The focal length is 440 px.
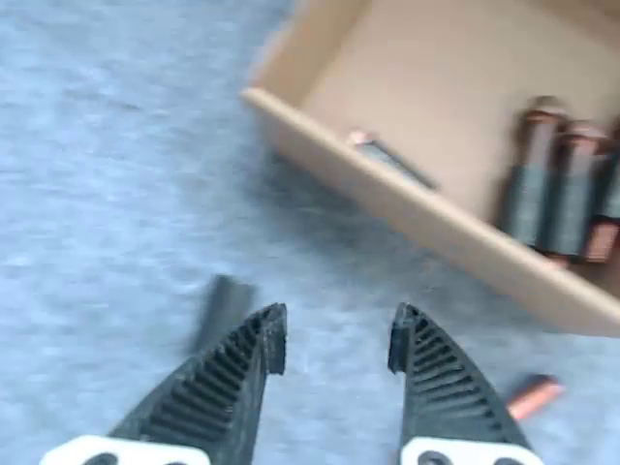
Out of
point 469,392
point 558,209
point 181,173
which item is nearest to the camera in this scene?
point 469,392

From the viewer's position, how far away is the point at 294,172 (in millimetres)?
202

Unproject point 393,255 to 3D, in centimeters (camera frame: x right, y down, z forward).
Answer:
(3.2, 1.0, 19.3)

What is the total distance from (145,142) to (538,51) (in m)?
0.190

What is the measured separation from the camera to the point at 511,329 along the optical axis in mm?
186

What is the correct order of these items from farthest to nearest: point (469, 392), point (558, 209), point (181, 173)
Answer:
point (181, 173) > point (558, 209) > point (469, 392)

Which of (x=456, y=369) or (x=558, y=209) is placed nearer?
(x=456, y=369)

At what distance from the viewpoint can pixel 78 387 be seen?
186 millimetres

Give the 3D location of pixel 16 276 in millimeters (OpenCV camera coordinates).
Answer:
(-136, 20, 196)

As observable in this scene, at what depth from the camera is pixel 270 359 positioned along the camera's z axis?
113 mm

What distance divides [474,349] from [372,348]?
0.043 metres

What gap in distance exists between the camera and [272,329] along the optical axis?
0.364 feet

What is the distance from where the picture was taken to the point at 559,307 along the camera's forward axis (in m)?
0.155

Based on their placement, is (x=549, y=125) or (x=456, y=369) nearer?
(x=456, y=369)

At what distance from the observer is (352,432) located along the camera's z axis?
0.180 meters

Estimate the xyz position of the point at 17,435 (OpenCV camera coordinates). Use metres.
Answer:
(-0.128, 0.086, 0.183)

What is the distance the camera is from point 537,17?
0.212m

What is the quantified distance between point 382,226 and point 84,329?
13.8cm

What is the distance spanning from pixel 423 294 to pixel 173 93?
15.0 cm

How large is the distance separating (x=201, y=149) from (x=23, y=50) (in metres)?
0.107

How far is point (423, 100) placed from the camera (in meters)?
0.204

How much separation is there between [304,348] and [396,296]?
4.5cm

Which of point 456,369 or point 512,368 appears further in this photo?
point 512,368
